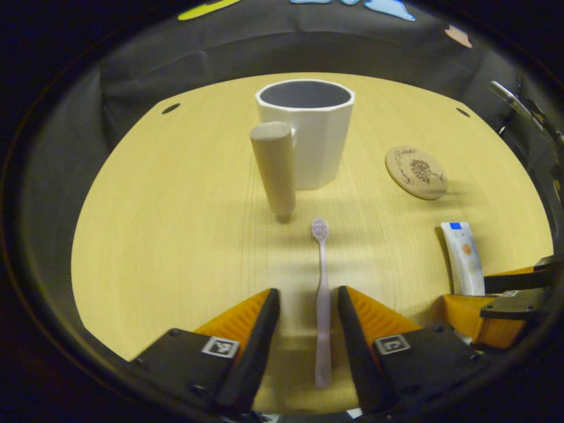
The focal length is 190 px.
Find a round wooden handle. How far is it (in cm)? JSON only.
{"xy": [274, 167], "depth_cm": 10.8}
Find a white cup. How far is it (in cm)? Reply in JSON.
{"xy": [311, 132], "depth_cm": 13.1}
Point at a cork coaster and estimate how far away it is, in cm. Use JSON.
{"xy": [416, 173], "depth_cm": 21.3}
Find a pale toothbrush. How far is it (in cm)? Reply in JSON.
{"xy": [322, 300], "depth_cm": 14.5}
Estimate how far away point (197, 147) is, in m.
0.254
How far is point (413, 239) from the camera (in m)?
0.173
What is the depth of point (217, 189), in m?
0.209
